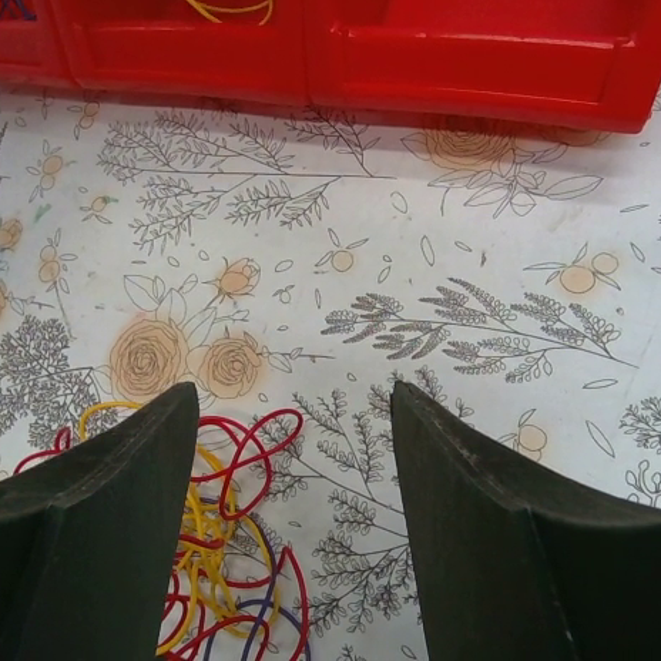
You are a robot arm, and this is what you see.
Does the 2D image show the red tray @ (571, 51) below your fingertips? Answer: No.
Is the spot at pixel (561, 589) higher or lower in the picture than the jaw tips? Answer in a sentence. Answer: In the picture, the spot at pixel (561, 589) appears lower than the jaw tips.
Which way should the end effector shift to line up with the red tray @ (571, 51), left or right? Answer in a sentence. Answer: To reach the red tray @ (571, 51), the hand has to go right.
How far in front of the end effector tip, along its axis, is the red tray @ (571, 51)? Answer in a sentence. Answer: The forward distance from the fingertips along the tool axis to the red tray @ (571, 51) is 0.101 m.
